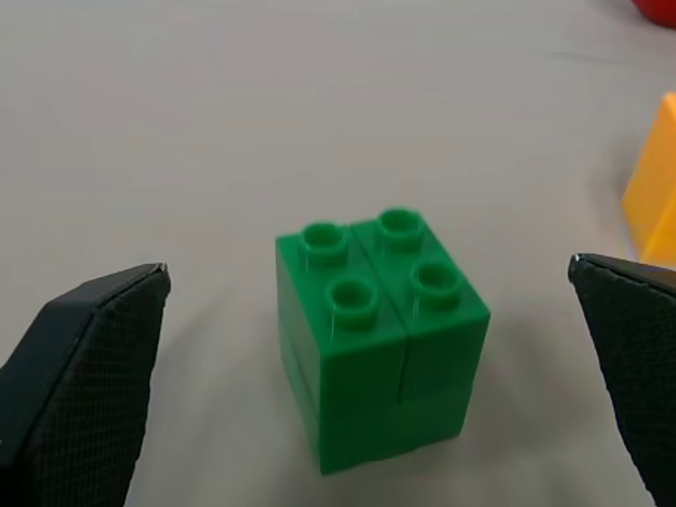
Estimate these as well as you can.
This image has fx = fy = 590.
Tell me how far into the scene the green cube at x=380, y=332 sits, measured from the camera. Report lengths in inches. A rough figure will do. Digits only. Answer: 4
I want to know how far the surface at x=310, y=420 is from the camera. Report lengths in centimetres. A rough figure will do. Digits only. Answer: 11
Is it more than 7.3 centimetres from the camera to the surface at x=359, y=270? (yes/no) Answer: yes
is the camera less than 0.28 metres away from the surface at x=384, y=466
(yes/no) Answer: yes
